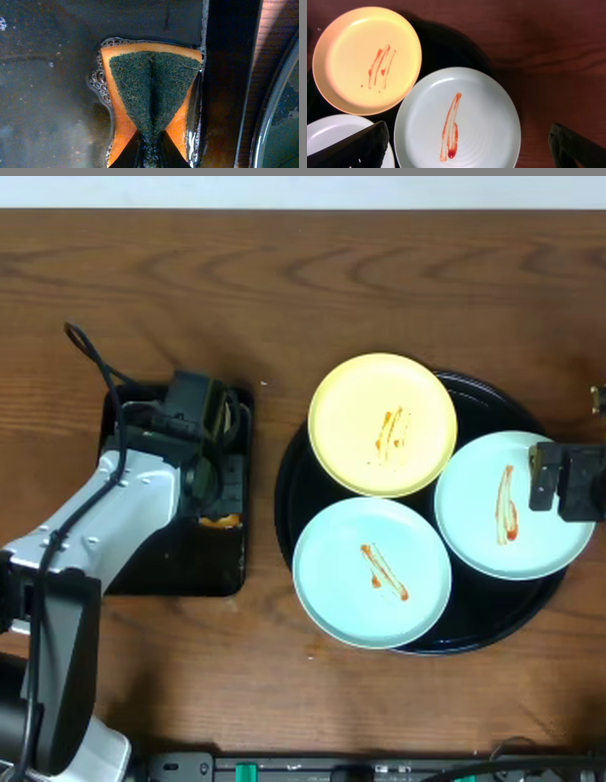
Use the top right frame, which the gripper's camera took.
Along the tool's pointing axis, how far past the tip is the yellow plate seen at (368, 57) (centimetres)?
20.5
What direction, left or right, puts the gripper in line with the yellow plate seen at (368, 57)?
left
